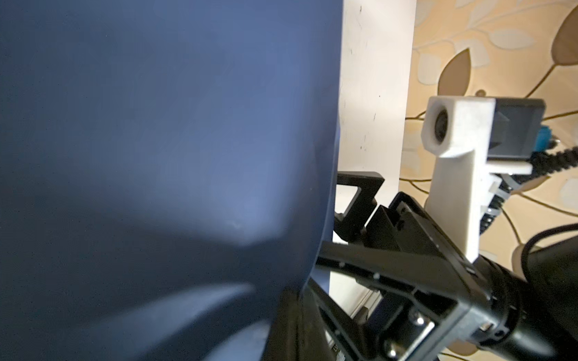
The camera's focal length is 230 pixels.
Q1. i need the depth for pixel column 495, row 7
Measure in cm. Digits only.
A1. 41

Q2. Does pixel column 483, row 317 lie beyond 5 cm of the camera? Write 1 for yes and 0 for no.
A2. 1

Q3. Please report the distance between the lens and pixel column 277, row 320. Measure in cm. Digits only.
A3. 8

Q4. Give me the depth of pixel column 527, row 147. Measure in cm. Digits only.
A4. 13

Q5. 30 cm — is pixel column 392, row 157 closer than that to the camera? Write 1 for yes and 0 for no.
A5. 0

